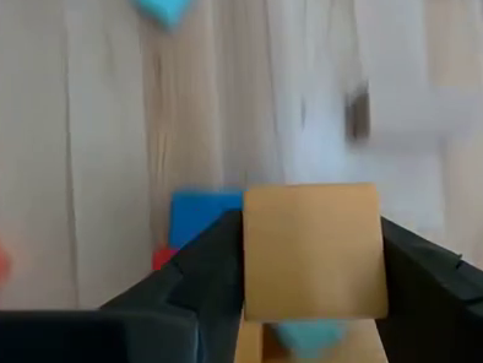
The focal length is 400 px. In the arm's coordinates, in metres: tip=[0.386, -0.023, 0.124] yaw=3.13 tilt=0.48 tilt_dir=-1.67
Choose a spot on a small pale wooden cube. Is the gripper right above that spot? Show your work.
Small pale wooden cube: pixel (311, 223)
Going straight down, the gripper lands at: (303, 226)
Offset right in the image ≈ -0.001 m
Offset up in the image ≈ 0.002 m
Image right, in the arm's axes = (cos(yaw), sin(yaw)) = (cos(3.13), sin(3.13)) = (-1.000, 0.012)
Image up, in the arm's axes = (-sin(yaw), cos(yaw)) = (-0.012, -1.000)
Move = offset right * image right + offset up * image up = -0.001 * (-1.000, 0.012) + 0.002 * (-0.012, -1.000) = (0.001, -0.002) m
Target = tip + move = (0.386, -0.023) + (0.001, -0.002) = (0.387, -0.025) m
Distance to move = sqrt(0.001^2 + (-0.002)^2) = 0.002 m
Lined up (within 0.02 m)? 0.002 < 0.02, so yes
